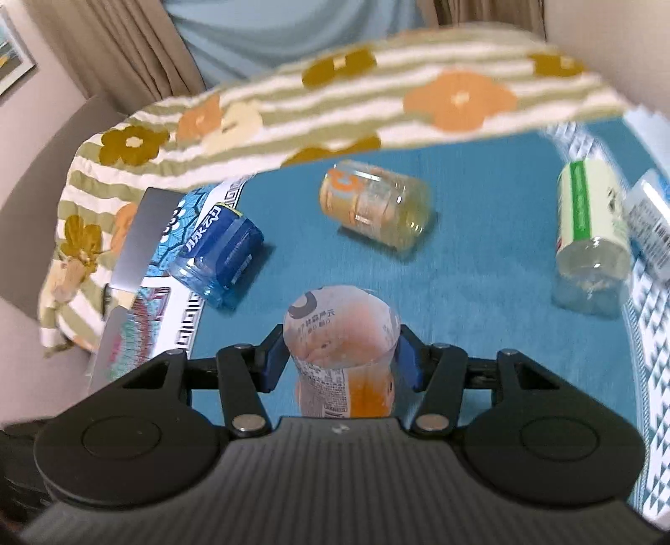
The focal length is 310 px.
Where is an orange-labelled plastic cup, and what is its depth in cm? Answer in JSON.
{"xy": [341, 335], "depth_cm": 12.4}
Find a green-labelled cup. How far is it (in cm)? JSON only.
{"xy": [591, 234], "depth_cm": 15.2}
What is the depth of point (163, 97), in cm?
123.6
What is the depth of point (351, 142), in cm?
66.8
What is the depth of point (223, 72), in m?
1.315
